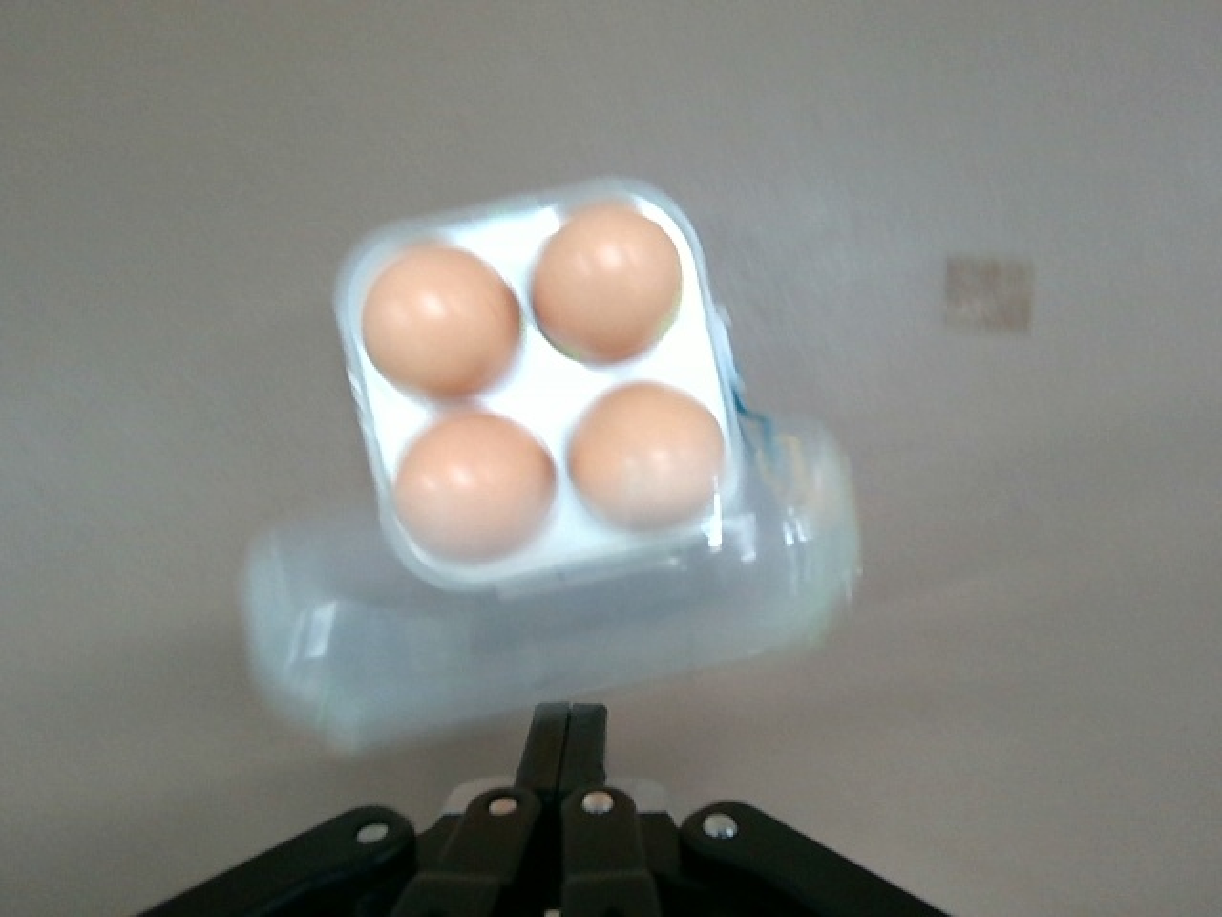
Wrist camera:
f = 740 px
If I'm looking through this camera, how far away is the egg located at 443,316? 18.4 centimeters
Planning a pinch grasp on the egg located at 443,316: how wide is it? 4.3 centimeters
